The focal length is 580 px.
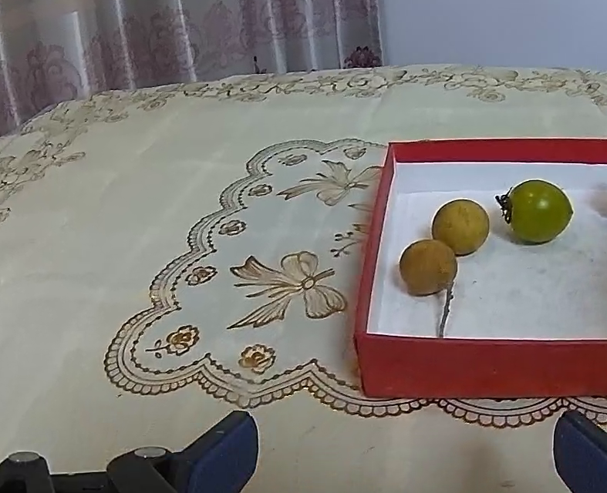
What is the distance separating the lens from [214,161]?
0.467 meters

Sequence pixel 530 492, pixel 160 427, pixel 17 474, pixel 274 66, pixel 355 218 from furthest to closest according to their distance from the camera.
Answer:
pixel 274 66
pixel 355 218
pixel 160 427
pixel 530 492
pixel 17 474

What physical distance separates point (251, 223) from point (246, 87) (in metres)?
0.315

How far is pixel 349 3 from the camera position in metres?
1.312

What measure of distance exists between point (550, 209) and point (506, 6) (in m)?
1.055

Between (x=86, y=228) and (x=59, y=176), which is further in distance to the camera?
(x=59, y=176)

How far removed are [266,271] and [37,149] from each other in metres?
0.407

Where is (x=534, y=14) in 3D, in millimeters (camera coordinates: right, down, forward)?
(487, -522, 1124)

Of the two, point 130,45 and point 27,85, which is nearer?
point 27,85

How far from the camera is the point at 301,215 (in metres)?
0.367

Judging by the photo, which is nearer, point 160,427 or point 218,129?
point 160,427

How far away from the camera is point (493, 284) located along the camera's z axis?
0.893ft

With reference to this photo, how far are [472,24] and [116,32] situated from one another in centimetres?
77.1

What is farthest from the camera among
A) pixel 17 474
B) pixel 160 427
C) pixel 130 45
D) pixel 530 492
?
pixel 130 45

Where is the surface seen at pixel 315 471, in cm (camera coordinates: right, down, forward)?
(0.3, 8.1, 20.0)

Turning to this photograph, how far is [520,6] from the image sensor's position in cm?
113.1

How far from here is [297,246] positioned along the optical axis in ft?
1.099

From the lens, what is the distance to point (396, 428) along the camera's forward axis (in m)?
0.210

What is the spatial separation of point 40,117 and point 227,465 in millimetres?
721

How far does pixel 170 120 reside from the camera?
1.883 ft

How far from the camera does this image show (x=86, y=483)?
9.3cm

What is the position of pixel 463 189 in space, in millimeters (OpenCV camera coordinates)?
(101, -37, 359)
